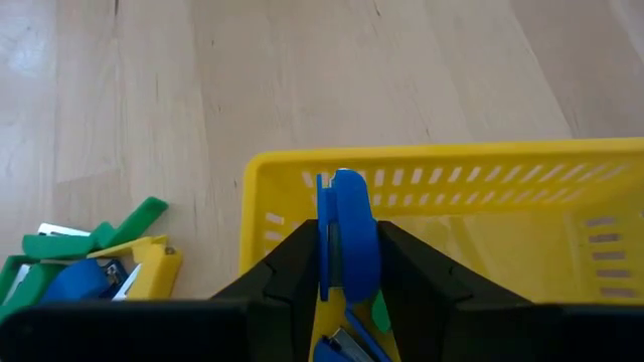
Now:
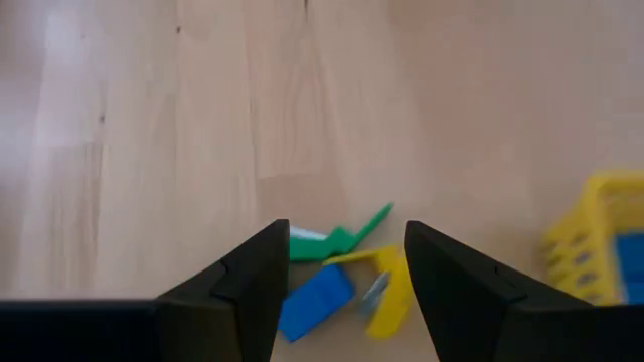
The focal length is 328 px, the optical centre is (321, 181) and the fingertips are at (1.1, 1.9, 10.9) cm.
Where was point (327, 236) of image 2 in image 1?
[91, 232]
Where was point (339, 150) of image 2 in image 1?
[130, 150]
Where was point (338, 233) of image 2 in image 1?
[101, 228]
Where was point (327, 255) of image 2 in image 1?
[87, 251]
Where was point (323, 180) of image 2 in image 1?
[112, 180]
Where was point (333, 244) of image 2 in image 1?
[94, 240]
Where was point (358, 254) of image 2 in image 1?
[117, 248]
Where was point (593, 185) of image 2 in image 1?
[253, 164]
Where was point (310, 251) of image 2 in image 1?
[72, 248]
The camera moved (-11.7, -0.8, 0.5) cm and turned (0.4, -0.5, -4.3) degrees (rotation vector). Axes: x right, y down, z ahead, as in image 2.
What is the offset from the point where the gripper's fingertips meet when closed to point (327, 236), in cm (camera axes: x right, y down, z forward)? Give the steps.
Same point in image 1: (91, 232)
Lens distortion: small
Without the rotation = (91, 232) rotated by (-0.4, 0.5, 4.3) degrees = (92, 217)
Disparity in x = 92 − 327 = -235 px
Pixels from centre = 92 − 321 = -229 px
Depth = (focal length × move right − pixels from centre × move ahead) / disparity = (328 × (-11.7) − (-229) × 0.5) / (-235) = (-3837.6 − (-114.5)) / (-235) = -3723.1 / (-235) = 15.8 cm
Right of the camera = (x − centre x) × depth / focal length = (327 − 321) × 15.8 / 328 = 0.3 cm
Down from the camera = (y − centre y) × depth / focal length = (236 − 181) × 15.8 / 328 = 2.6 cm
From the fingertips = (right, down, depth) − fingertips = (0.3, 2.6, 15.8) − (1.1, 1.9, 10.9) = (-0.8, 0.7, 4.9) cm
Between the fingers? no
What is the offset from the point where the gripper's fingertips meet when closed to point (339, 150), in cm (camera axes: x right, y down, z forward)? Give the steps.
Same point in image 1: (130, 150)
Lens distortion: small
Without the rotation = (130, 150) rotated by (-0.4, 0.5, 4.3) degrees = (137, 138)
Disparity in x = 137 − 339 = -202 px
Pixels from centre = 137 − 321 = -184 px
Depth = (focal length × move right − pixels from centre × move ahead) / disparity = (328 × (-11.7) − (-184) × 0.5) / (-202) = (-3837.6 − (-92)) / (-202) = -3745.6 / (-202) = 18.5 cm
Right of the camera = (x − centre x) × depth / focal length = (339 − 321) × 18.5 / 328 = 1.0 cm
Down from the camera = (y − centre y) × depth / focal length = (150 − 181) × 18.5 / 328 = -1.7 cm
From the fingertips = (right, down, depth) − fingertips = (1.0, -1.7, 18.5) − (1.1, 1.9, 10.9) = (-0.1, -3.6, 7.6) cm
Between the fingers? no
